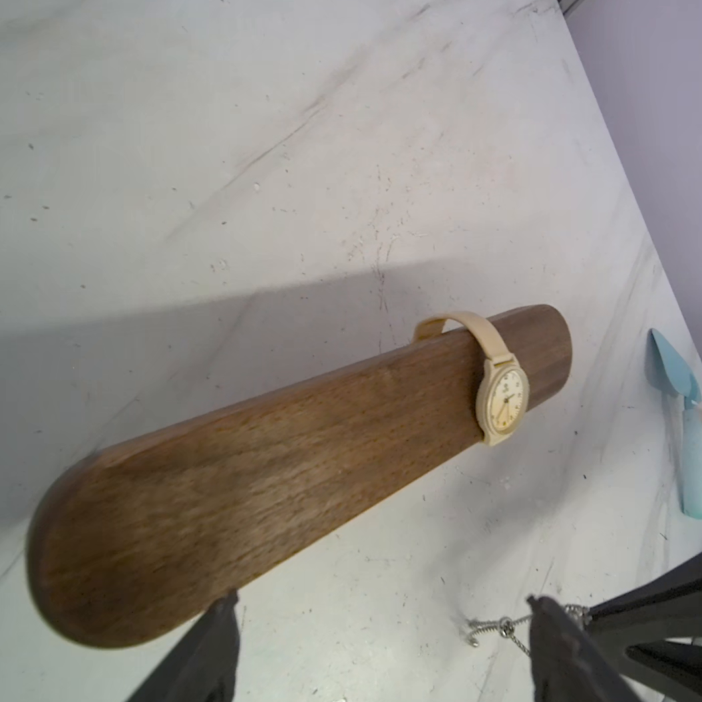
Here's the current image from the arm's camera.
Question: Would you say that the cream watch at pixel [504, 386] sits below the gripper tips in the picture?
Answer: no

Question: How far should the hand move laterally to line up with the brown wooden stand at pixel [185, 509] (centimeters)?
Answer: left 5.7 centimetres

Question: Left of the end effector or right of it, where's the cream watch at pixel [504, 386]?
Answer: right

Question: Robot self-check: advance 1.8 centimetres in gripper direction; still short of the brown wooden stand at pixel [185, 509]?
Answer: yes

